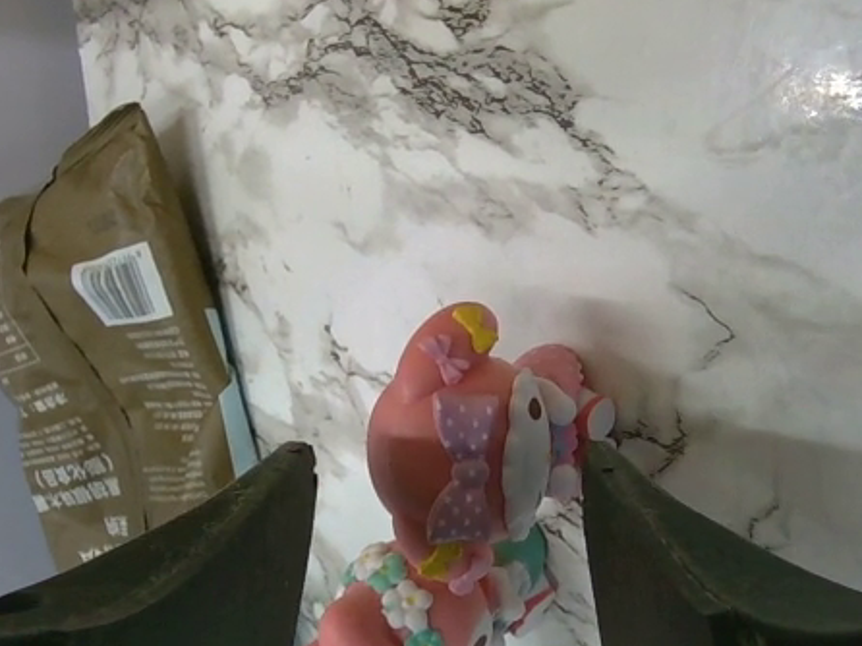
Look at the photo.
### how much to nudge the hand left or right for the brown packet
I need it in m.
0.166 to the left

### For alignment with the pink bear toy at (478, 436), what lateral step should the arm take (m)?
0.006 to the right

### how far ahead of the gripper tips is the brown packet along its axis
I need it in m. Leave out the unit.
0.157

